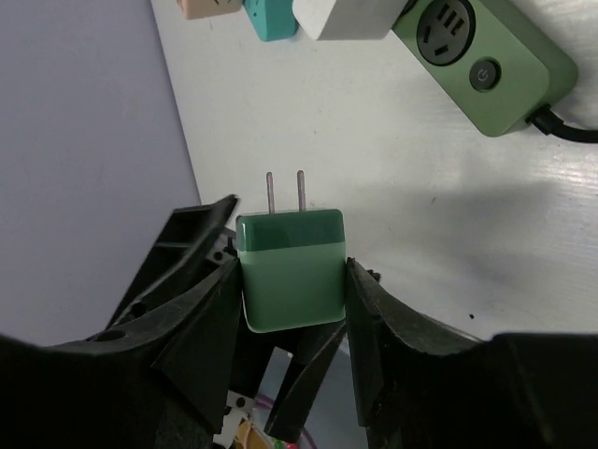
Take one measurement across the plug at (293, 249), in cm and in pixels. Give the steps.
Real span ≈ 4.1 cm
Edges: (238, 256), (345, 244)
Span in the image = sqrt((345 - 238)^2 + (256 - 244)^2) = 108 px
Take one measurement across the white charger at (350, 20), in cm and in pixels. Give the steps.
Real span ≈ 6.1 cm
Edges: (297, 20), (396, 20)
Span in the image = 396 - 297 = 99 px
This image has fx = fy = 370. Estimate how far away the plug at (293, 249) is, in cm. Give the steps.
Depth = focal length * real span / span in the image = 370 * 4.1 / 108 = 14.0 cm
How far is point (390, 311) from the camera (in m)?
0.090
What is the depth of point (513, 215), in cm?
23.6
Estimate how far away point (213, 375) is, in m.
0.101
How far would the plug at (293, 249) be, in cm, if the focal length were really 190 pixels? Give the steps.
Depth = focal length * real span / span in the image = 190 * 4.1 / 108 = 7.2 cm
